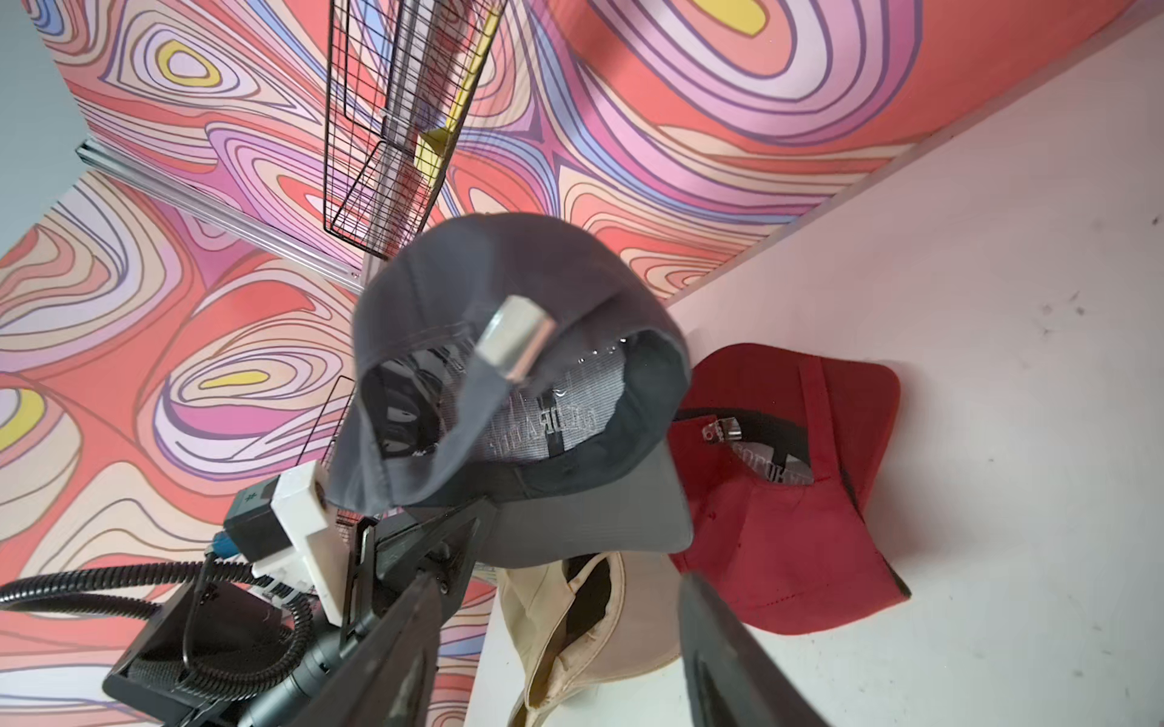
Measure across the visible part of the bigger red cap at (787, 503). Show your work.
Actual size ~ 23.1 cm
Edges: (780, 349), (793, 633)
Apparent size = sqrt((793 - 780)**2 + (633 - 349)**2) = 284 px
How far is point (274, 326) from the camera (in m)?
0.797
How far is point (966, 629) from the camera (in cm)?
23.6
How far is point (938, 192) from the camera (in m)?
0.350
